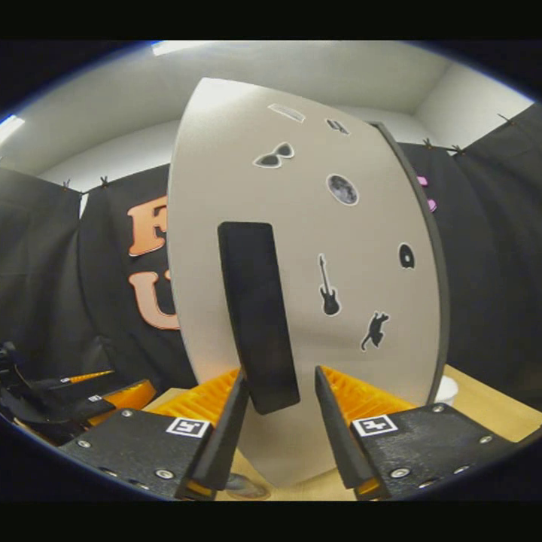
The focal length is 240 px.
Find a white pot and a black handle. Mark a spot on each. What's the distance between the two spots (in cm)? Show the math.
White pot: pixel (443, 388), depth ≈ 26.0 cm
Black handle: pixel (255, 302), depth ≈ 11.7 cm
Difference in the image plane ≈ 31.1 cm
Depth difference = 26.0 - 11.7 = 14.3 cm
Total distance = √(difference in the image plane² + depth difference²) = √(31.1² + 14.3²) = 34.2 cm
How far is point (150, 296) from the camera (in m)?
0.51
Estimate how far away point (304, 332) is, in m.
0.14
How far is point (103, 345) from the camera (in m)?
0.47
